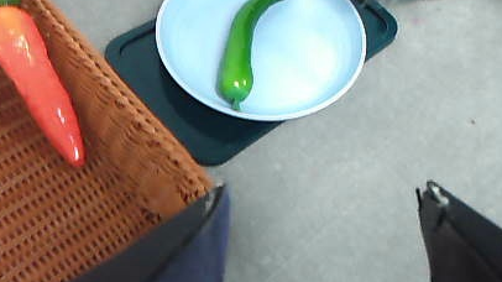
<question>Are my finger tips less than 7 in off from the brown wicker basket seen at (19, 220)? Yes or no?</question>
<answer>no</answer>
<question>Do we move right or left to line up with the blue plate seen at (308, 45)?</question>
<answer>left</answer>
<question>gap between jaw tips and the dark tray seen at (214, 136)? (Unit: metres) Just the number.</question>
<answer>0.375</answer>
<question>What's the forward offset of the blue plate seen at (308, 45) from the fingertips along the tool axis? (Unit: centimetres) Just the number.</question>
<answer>43.6</answer>
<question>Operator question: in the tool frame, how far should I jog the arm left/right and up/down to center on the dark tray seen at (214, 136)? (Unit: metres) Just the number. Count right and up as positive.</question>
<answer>[-0.099, -0.141]</answer>
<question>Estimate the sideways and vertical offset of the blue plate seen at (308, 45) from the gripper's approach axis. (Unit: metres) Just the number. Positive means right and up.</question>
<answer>[-0.019, -0.086]</answer>
